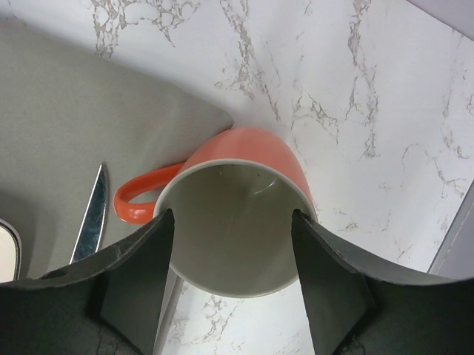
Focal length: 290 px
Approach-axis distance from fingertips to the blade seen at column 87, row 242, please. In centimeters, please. 2.8 centimeters
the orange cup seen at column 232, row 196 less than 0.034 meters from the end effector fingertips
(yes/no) no
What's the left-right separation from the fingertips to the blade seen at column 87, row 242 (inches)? left by 4.5 inches
